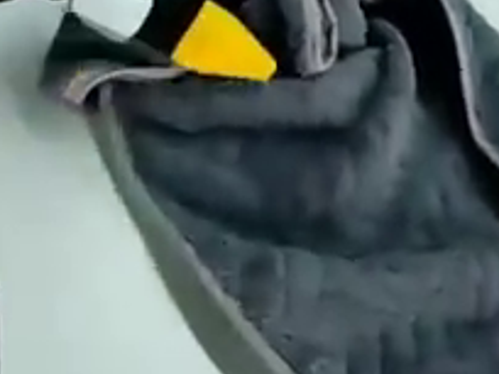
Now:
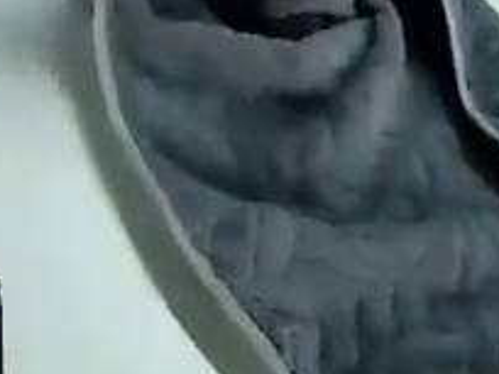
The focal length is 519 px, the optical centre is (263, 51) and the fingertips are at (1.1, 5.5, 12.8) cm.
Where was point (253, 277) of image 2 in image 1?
[282, 317]
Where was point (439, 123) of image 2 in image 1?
[452, 153]
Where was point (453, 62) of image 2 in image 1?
[463, 93]
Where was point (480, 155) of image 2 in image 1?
[492, 187]
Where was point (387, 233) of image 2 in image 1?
[407, 263]
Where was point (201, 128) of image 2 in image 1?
[224, 163]
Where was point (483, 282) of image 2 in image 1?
[497, 309]
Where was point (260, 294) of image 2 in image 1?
[289, 332]
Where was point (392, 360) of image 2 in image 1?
out of view
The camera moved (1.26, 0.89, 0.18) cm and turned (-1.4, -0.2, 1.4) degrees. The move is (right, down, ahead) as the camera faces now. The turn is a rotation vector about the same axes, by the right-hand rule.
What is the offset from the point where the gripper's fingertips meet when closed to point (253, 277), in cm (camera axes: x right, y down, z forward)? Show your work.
In image 1: (282, 317)
Lens distortion: noticeable, but triangulation still works here
Without the rotation = (282, 317) rotated by (1.4, 0.2, -1.4) degrees = (290, 301)
Shift in x = 290 - 253 = 37 px
Pixels from centre = 290 - 263 = 27 px
Depth = (focal length * move right - pixels from centre * move ahead) / shift = (519 * 1.26 - 27 * 0.18) / 37 = (653.94 - 4.86) / 37 = 649.08 / 37 = 17.5 cm
Right of the camera ≈ -0.4 cm
Down from the camera ≈ 8.2 cm
Offset = (right, down, depth) - fingertips = (-0.4, 8.2, 17.5) - (1.1, 5.5, 12.8) = (-1.5, 2.7, 4.7) cm
Would the fingertips close on that exact spot? no
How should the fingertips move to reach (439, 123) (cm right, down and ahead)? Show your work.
In image 1: (452, 153)
Lens distortion: too large to triangulate
Estimated depth ≈ 26.8 cm
Right of the camera ≈ 9.5 cm
Down from the camera ≈ 3.9 cm
Offset = (right, down, depth) - fingertips = (9.5, 3.9, 26.8) - (1.1, 5.5, 12.8) = (8.4, -1.6, 14.0) cm
Would the fingertips close on that exact spot? no
